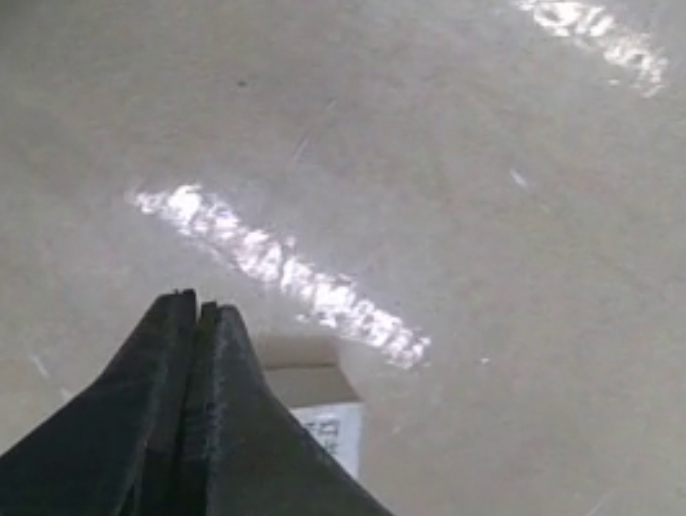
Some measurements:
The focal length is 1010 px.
What distance is there between the surface at <68, 161> and the surface at <470, 336>?
[A] 9 cm
[B] 2 cm
[C] 5 cm
[D] 20 cm
[A] 9 cm
Distance of the surface at <99, 339> from the lens?
[A] 30 cm
[B] 21 cm
[B] 21 cm
Tell me the distance between the camera and the surface at <532, 305>.
[A] 13 cm
[B] 22 cm
[C] 7 cm
[B] 22 cm
How much extra depth does the surface at <470, 336> have over the surface at <68, 161>?
[A] 7 cm
[B] 3 cm
[B] 3 cm
Is it the surface at <189, 47> or the surface at <684, 184> that's farther from the camera?
[A] the surface at <684, 184>
[B] the surface at <189, 47>
[A] the surface at <684, 184>
Tell me how far it is between the surface at <99, 339> and the surface at <684, 184>.
[A] 13 cm
[B] 8 cm
[A] 13 cm
